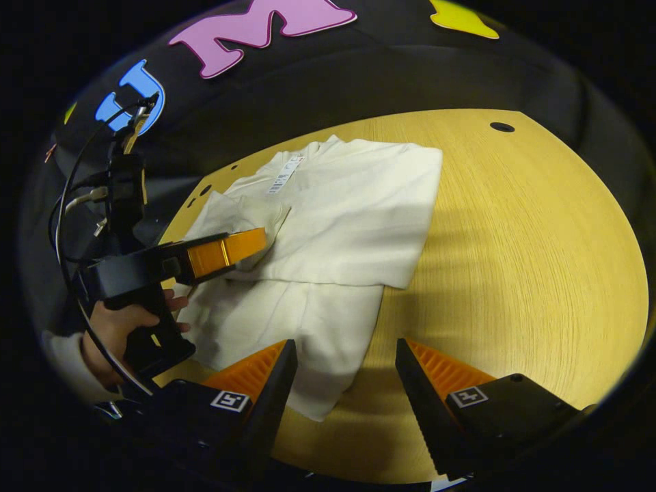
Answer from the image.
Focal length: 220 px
**Is the point at 197,114 at a shallower depth than the point at 393,235?
A) Yes B) No**
B

**What's the range from the camera to the point at 469,385?
A) 68 millimetres B) 144 millimetres**
A

**How far does the point at 331,408 sit from the point at 352,209?
A) 246 millimetres B) 516 millimetres C) 117 millimetres**
A

